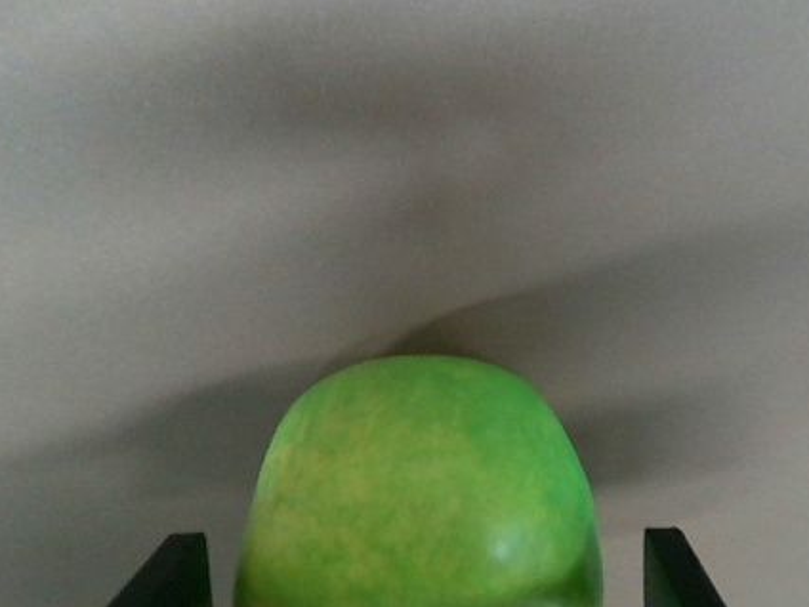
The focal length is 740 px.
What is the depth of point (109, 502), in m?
0.200
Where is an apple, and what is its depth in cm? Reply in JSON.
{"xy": [418, 588], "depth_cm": 13.3}
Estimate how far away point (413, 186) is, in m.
0.168
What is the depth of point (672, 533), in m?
0.143
